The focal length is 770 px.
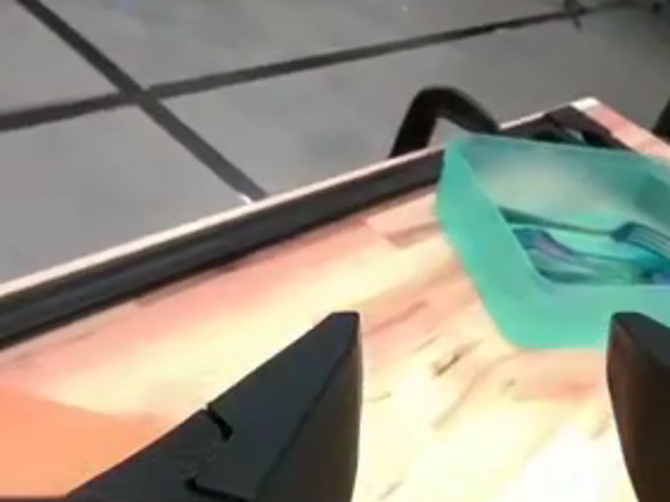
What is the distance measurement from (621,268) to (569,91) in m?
2.75

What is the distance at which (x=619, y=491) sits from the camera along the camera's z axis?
459 millimetres

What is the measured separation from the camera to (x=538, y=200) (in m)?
0.67

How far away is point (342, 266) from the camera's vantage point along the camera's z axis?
55.4cm

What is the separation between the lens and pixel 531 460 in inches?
18.16

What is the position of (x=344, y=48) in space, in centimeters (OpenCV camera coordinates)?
(4.3, -76.2, 286.1)

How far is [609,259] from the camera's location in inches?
25.61

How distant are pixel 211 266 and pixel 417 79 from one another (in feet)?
8.06

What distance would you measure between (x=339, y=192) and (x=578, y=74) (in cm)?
308.2

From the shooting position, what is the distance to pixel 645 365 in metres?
0.09

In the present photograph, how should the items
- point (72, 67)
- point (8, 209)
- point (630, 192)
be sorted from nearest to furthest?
point (630, 192) < point (8, 209) < point (72, 67)

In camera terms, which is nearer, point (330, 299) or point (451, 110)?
point (330, 299)

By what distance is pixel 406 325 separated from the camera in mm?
525

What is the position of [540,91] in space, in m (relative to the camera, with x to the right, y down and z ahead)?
(0.861, -0.665, 3.092)

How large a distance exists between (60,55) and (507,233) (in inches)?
80.04

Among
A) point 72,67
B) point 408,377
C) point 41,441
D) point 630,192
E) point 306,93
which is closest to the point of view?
point 41,441

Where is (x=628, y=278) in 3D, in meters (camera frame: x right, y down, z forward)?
(0.252, 0.023, 0.636)

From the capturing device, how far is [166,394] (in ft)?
1.42

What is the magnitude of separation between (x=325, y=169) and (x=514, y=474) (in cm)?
179.1

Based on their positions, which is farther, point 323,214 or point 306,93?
point 306,93

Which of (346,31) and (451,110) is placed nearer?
(451,110)

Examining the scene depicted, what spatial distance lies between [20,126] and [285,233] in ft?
5.26

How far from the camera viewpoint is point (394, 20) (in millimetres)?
3238
